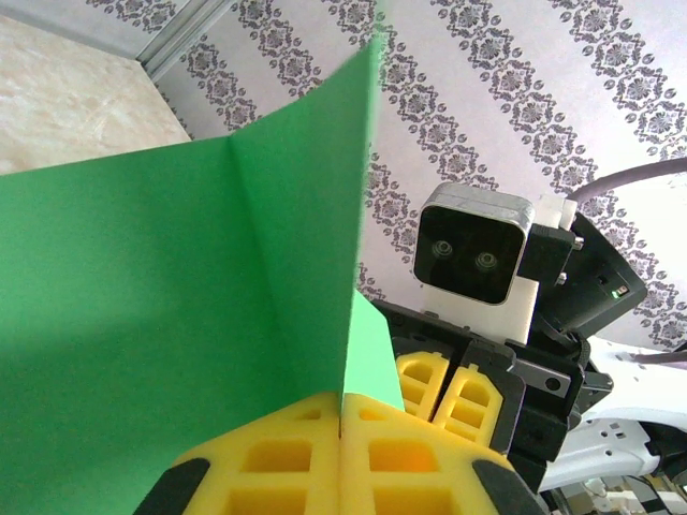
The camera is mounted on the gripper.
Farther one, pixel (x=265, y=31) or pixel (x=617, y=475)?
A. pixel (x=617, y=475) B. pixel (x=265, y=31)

B.

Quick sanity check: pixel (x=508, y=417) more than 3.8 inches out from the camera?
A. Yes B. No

A.

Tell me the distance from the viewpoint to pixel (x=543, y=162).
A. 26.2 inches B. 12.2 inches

A.

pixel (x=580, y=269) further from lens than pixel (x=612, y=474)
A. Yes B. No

B.

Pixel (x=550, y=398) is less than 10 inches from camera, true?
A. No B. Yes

B.

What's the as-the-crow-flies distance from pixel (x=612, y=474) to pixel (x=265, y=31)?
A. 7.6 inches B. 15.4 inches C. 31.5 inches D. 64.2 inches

C.

